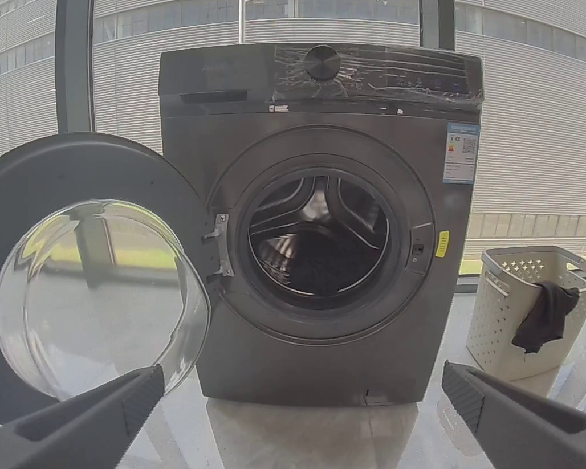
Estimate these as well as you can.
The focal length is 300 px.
Question: In this image, is the point at x=389, y=290 over 1.4 m away from the camera? Yes or no?
Answer: no

Question: In this image, is the point at x=561, y=215 over 0.5 m away from the camera? Yes or no?
Answer: yes

Question: In this image, is the point at x=497, y=144 over 0.6 m away from the camera? Yes or no?
Answer: yes

Question: In this image, is the point at x=471, y=36 over 2 m away from the camera? Yes or no?
Answer: no

Question: In this image, is the point at x=190, y=395 over 1 m away from the camera? Yes or no?
Answer: no

Question: In this image, is the point at x=365, y=431 over 1 m away from the camera? Yes or no?
Answer: no

